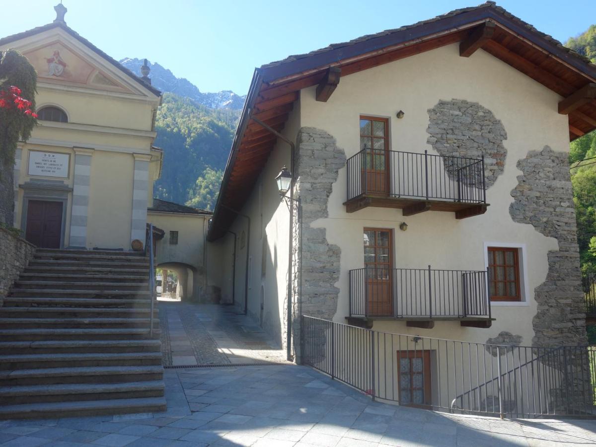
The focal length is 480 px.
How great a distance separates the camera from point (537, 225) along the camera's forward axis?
1073 cm

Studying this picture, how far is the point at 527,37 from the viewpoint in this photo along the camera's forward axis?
10305mm

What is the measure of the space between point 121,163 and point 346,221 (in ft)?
19.3

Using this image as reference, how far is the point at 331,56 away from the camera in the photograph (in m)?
9.03

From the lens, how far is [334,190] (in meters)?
9.62

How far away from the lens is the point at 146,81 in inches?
569

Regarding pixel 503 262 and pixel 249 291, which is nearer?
pixel 503 262

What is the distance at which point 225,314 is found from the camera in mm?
16906

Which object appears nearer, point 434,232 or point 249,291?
point 434,232

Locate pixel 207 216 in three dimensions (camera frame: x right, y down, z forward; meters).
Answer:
(-4.66, -0.34, 24.80)

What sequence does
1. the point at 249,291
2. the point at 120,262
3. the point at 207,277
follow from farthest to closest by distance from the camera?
the point at 207,277
the point at 249,291
the point at 120,262

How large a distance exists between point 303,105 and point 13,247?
18.9 ft

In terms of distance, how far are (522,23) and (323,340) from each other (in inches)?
308

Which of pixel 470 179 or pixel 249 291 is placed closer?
pixel 470 179

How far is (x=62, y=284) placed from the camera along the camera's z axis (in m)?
8.19

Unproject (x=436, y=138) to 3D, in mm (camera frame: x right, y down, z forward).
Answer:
(3007, -1851, 10484)

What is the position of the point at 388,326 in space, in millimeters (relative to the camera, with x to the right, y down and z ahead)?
(1768, 2021, 9461)

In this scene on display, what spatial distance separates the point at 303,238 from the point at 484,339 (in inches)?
172

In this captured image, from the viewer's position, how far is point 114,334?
6891 millimetres

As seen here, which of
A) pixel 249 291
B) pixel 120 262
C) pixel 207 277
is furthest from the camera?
pixel 207 277

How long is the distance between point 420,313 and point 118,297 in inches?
224

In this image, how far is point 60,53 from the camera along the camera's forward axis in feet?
37.8

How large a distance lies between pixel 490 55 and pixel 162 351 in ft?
31.9
